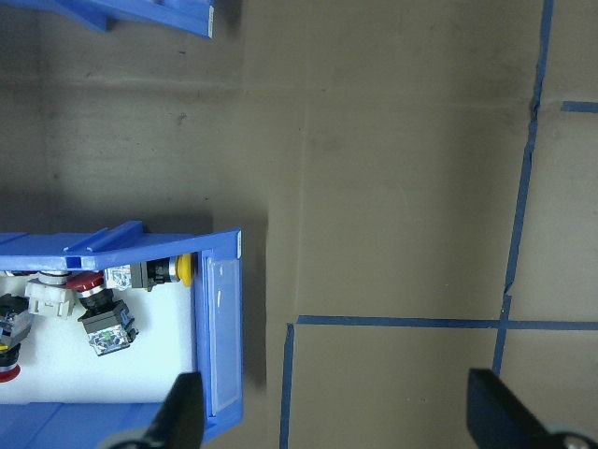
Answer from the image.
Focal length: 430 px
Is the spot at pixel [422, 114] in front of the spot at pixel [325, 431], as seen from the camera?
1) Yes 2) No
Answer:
1)
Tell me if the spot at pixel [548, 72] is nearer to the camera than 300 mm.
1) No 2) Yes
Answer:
1)
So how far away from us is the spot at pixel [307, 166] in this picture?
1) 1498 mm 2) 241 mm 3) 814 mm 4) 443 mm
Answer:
4)
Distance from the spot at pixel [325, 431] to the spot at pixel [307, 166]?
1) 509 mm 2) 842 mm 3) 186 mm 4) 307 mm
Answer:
4)
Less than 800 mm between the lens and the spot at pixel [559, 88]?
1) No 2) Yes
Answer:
2)
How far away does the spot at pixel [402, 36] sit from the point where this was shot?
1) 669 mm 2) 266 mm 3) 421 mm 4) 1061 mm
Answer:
3)
